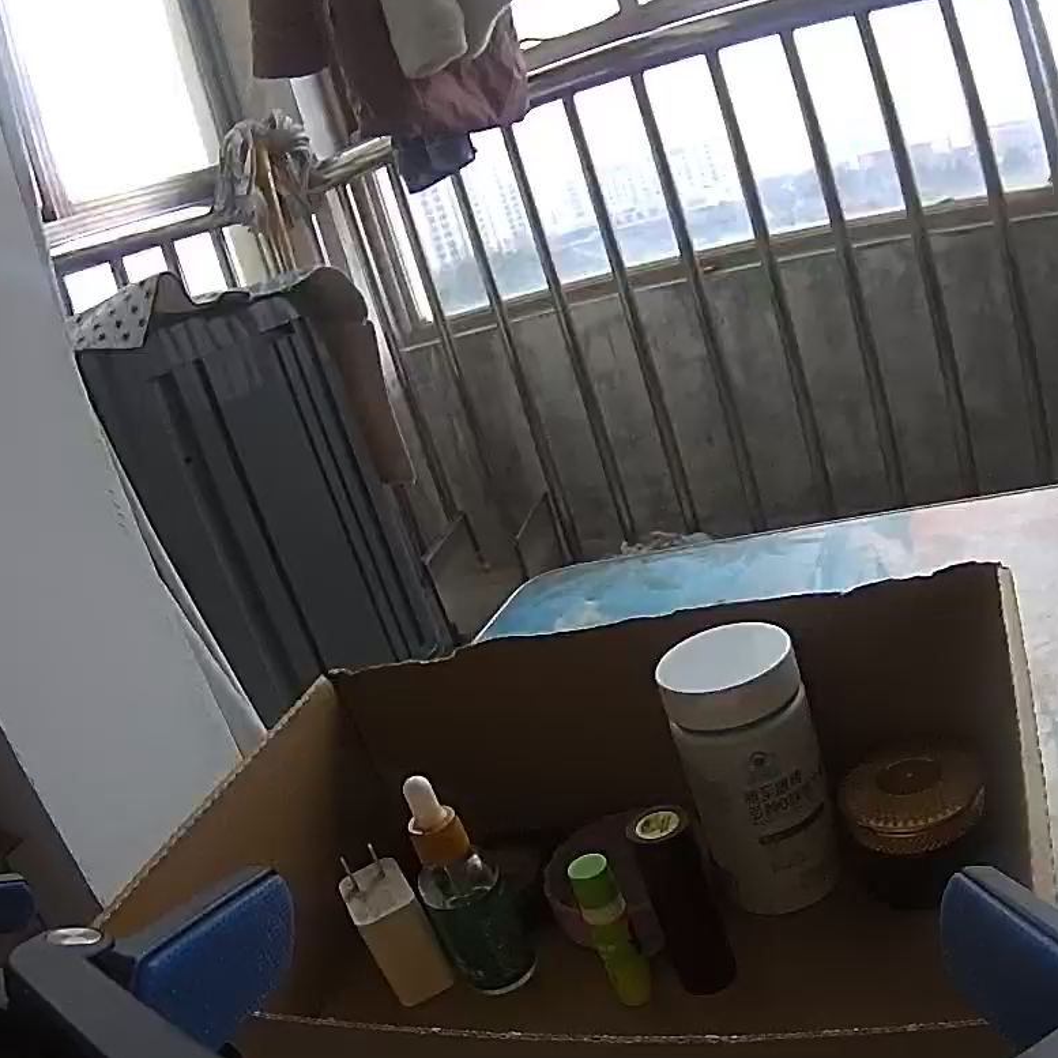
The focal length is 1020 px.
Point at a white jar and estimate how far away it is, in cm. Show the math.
Position in the image: (752, 768)
Endpoints: (713, 626), (795, 912)
Size in pixels = sqrt((795 - 713)^2 + (912 - 626)^2) = 298 px
Physical size ≈ 12.1 cm
Distance = focal length * physical size / size in pixels = 1020 * 12.1 / 298 = 41.4 cm
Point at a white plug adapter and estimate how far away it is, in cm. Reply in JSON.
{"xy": [394, 938], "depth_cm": 40.4}
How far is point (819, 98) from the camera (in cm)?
139.0
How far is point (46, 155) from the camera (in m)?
1.631
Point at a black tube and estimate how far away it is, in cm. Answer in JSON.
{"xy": [691, 898], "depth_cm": 35.8}
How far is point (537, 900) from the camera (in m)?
0.450
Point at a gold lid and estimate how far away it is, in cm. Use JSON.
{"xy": [908, 809], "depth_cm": 37.1}
